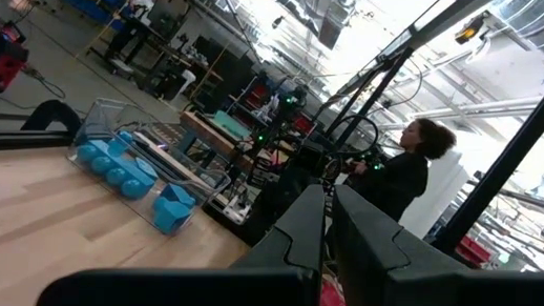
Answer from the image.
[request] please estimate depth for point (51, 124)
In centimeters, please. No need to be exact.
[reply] about 64 centimeters
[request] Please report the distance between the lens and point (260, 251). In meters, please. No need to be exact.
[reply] about 0.07 meters
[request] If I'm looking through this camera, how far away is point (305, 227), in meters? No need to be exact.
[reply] about 0.07 meters
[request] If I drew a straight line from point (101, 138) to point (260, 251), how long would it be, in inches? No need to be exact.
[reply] about 26 inches
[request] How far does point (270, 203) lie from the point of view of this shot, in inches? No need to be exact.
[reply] about 30 inches
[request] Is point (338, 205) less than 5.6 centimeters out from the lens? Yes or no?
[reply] no
